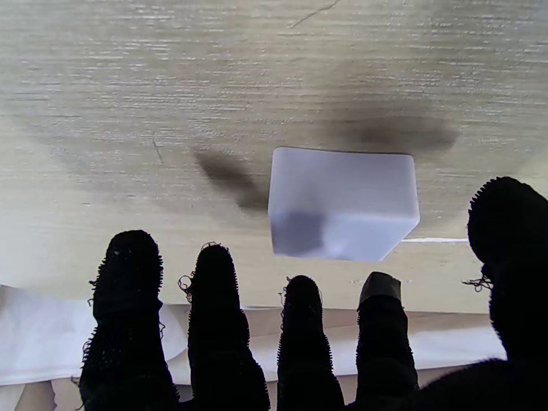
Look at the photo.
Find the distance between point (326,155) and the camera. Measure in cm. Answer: Around 12.5 centimeters.
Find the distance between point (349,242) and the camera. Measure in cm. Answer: Around 13.3 centimeters.
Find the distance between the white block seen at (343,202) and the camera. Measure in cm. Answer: Around 11.6 centimeters.
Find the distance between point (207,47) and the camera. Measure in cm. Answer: Around 8.8 centimeters.
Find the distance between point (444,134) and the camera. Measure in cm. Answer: Around 11.1 centimeters.
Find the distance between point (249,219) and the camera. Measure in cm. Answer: Around 19.9 centimeters.
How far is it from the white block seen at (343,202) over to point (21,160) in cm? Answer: Around 14.9 centimeters.
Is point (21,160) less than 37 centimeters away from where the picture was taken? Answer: Yep.
